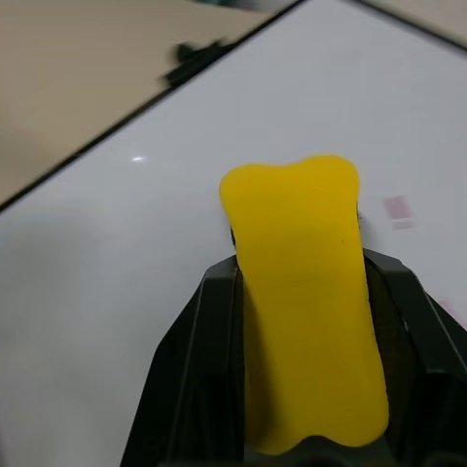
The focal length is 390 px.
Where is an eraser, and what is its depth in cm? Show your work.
Location: (305, 305)
Edges: (289, 165), (319, 434)
Size in pixels = √((319 − 289)² + (434 − 165)²) = 271 px
Real size ≈ 6.2 cm
Depth = focal length × real size ÷ size in pixels = 390 × 6.2 ÷ 271 = 8.9 cm
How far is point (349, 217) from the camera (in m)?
0.091
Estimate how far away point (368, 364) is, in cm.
7.9
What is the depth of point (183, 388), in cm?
5.9
